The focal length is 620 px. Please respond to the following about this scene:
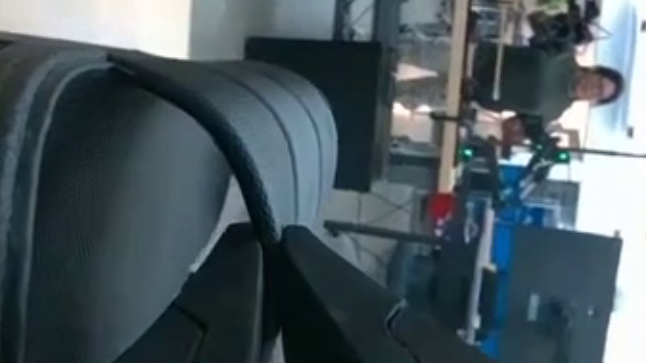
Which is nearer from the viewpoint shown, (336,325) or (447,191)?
(336,325)

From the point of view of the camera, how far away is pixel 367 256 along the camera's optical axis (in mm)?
3614

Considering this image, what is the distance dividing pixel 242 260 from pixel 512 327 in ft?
10.000

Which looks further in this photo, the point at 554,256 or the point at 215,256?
the point at 554,256

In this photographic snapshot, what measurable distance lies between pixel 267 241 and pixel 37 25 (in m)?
0.144

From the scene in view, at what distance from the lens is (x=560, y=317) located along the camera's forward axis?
289.5 cm

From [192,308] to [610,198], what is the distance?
451.8 cm

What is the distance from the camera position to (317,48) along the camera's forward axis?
2484 millimetres

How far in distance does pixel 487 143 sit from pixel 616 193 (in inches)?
52.83

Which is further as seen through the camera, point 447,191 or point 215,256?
point 447,191

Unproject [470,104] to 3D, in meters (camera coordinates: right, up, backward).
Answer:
(0.643, 0.346, -2.903)

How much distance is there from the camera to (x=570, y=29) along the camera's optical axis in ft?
9.972

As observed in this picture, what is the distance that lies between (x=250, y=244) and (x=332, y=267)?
0.048ft

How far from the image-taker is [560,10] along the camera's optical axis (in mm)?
3044

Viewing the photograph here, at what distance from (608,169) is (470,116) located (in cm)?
176.4

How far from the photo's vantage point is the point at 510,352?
2.973 metres

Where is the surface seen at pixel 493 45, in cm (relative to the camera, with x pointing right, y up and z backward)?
(76.5, 62.6, -297.1)

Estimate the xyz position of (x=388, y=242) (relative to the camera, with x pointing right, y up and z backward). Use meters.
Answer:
(0.335, -0.327, -3.503)

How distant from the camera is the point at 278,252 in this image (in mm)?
95

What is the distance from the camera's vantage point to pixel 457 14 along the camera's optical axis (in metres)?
2.672

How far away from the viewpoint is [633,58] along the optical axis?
4.021 meters
